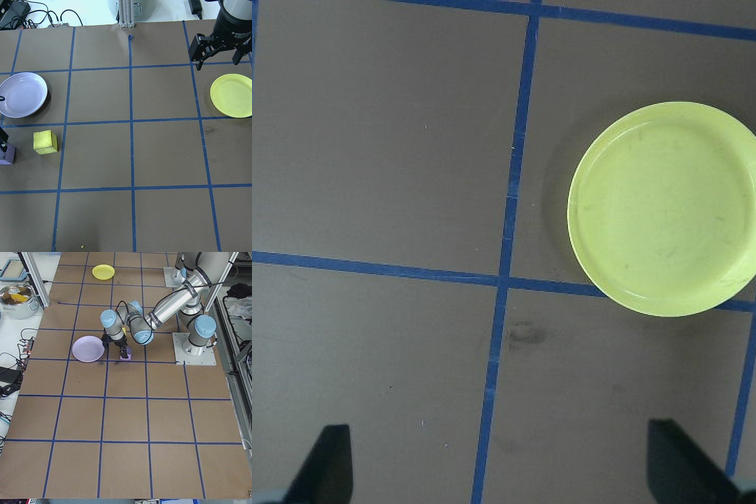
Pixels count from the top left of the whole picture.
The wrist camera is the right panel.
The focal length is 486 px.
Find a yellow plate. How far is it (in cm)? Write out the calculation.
Location: (674, 207)
Opposite edges: (673, 102), (673, 316)
Size in the image = 316 - 102 = 214 px
Actual size ~ 18.6 cm
Distance = focal length * actual size / size in the image = 486 * 18.6 / 214 = 42.2 cm
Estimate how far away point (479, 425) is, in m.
0.456
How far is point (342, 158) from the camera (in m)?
0.429
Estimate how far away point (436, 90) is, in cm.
42.4
